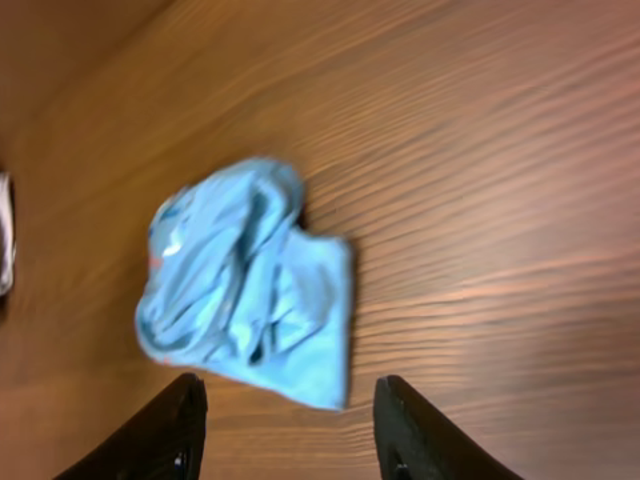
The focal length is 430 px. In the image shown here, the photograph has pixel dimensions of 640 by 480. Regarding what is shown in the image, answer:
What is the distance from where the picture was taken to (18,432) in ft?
1.861

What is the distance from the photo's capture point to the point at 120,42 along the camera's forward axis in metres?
0.509

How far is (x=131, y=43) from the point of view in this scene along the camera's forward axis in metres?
0.501

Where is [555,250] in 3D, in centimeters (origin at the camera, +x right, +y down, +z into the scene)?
(15.5, 0.7, 29.7)

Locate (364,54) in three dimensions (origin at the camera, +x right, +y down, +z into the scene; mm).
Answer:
(37, -156, 366)

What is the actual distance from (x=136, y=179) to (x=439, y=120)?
0.337 metres

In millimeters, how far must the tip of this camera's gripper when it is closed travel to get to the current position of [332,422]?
292

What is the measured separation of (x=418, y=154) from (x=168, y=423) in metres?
0.306

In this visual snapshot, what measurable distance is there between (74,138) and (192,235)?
307 mm

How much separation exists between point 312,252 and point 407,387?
0.254 metres

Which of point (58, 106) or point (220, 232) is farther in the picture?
point (58, 106)

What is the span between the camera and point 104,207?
0.507m

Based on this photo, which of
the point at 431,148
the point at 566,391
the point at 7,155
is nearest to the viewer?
the point at 566,391

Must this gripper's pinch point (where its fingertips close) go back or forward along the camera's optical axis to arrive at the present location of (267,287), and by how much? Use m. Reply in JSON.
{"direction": "forward", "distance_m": 0.249}

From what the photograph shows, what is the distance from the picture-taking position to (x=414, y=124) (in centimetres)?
34.4

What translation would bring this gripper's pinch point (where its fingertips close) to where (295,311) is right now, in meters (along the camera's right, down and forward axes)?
(-0.012, 0.021, 0.244)

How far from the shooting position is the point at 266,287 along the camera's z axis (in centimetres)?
34.4

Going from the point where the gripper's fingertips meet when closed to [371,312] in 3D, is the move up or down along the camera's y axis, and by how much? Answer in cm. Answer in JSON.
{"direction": "down", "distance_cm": 2.4}

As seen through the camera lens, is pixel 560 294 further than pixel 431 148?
No

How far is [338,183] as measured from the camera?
0.370 metres

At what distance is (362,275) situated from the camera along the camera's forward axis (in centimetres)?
35.7

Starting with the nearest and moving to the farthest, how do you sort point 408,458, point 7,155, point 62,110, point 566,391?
1. point 408,458
2. point 566,391
3. point 62,110
4. point 7,155

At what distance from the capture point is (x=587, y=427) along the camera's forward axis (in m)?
0.284

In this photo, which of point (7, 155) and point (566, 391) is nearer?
point (566, 391)

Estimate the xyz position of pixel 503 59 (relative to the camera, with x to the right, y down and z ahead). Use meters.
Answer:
(0.131, -0.129, 0.317)

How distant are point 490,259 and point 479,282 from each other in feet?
0.058

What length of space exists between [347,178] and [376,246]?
0.206ft
